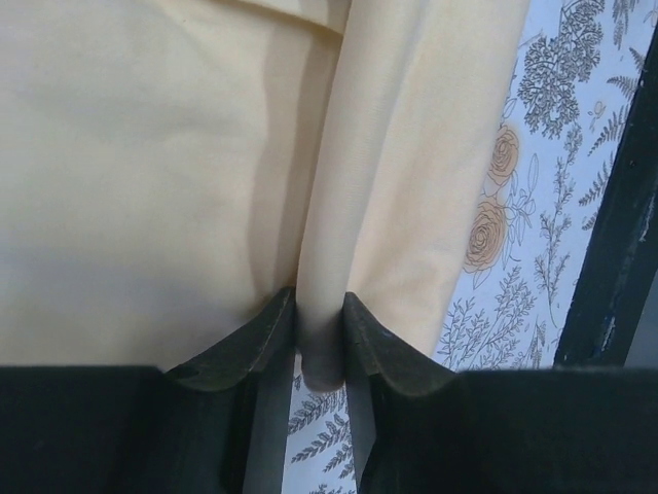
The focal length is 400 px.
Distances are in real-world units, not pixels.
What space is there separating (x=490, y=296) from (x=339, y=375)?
12.0 centimetres

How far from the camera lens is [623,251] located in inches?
11.74

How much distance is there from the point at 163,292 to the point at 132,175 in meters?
0.04

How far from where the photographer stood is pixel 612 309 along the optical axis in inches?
12.23

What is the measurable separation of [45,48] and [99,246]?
5.1 centimetres

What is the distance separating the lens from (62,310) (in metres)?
0.11

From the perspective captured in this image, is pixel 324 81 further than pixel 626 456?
Yes

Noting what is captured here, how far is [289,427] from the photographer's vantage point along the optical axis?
169mm

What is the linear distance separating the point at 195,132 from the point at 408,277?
0.10m

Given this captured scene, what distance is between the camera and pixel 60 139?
0.334ft

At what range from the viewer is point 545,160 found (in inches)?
8.70

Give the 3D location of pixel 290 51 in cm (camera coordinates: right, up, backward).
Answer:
(-1.0, 6.2, -12.6)

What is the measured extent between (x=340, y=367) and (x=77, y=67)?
0.387 feet

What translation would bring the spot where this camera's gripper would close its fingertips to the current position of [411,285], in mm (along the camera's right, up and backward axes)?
(40, 3, -23)

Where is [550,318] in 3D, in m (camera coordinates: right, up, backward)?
(0.151, -0.045, -0.263)

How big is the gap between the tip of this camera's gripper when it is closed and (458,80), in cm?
10.1

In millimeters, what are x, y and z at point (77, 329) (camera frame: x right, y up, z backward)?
(-70, -23, -115)

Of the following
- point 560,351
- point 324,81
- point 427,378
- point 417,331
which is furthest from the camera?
point 560,351

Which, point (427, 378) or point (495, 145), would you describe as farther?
point (495, 145)

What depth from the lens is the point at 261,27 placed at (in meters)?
0.12

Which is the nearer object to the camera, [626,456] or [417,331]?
[626,456]

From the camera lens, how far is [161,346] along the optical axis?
0.13 metres

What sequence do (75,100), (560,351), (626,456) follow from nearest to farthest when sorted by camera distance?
(626,456) < (75,100) < (560,351)

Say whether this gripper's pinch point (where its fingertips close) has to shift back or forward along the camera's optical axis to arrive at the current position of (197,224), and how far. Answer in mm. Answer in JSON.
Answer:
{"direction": "back", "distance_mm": 24}

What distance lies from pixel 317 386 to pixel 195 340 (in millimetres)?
46

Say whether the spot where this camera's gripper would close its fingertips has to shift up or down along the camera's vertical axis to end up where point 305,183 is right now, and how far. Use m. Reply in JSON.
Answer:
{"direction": "up", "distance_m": 0.041}

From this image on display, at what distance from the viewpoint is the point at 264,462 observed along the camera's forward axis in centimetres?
6.5
